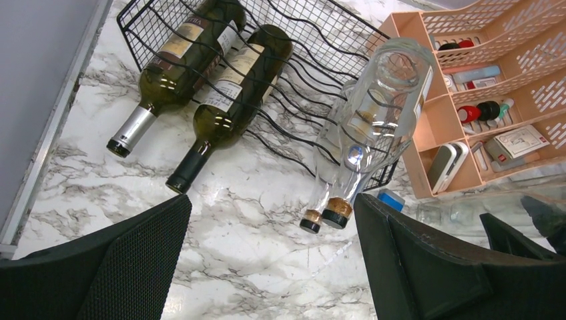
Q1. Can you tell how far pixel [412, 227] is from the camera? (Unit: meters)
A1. Approx. 0.096 meters.

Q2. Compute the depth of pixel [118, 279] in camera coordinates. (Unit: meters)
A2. Approx. 0.085 meters.

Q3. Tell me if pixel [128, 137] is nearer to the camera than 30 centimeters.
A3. No.

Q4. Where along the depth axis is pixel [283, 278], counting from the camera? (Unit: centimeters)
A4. Approx. 44.2 centimeters.

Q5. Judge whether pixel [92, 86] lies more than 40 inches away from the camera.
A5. No.

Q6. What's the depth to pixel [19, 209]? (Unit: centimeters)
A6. Approx. 38.3 centimeters.

